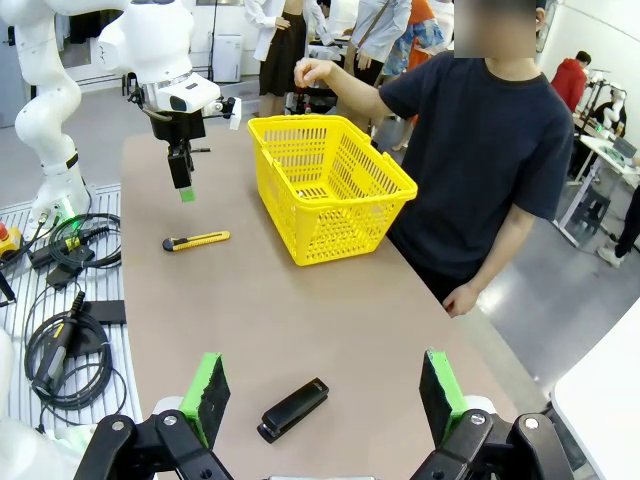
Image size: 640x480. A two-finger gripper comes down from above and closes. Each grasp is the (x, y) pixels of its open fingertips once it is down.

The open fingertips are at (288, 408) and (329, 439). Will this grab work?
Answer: No

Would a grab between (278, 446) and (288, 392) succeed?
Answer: Yes

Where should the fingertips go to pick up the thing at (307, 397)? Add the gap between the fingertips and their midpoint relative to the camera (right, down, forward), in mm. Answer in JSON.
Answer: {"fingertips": [[274, 396], [313, 428]], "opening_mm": 77, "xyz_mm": [-39, 243, 505]}

